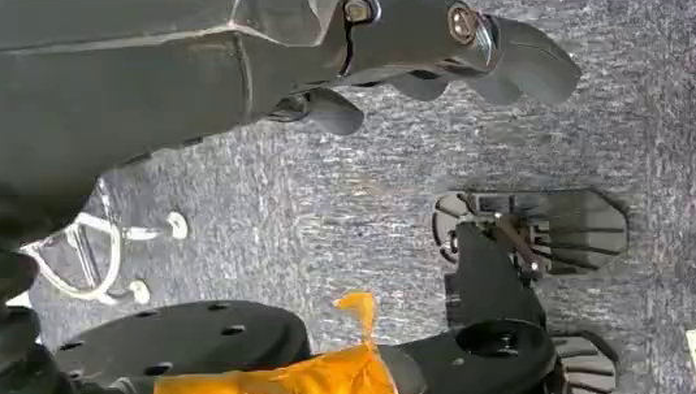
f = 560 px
Between the surface at (592, 121) and the surface at (204, 182), the object deeper in the scene is the surface at (204, 182).
Comparing the surface at (148, 185) with the surface at (675, 189), the nearer to the camera is the surface at (675, 189).
The surface at (476, 368) is at a depth of 0.27 meters.
Checking the surface at (384, 120) against the surface at (673, 176), the one with less depth is the surface at (673, 176).
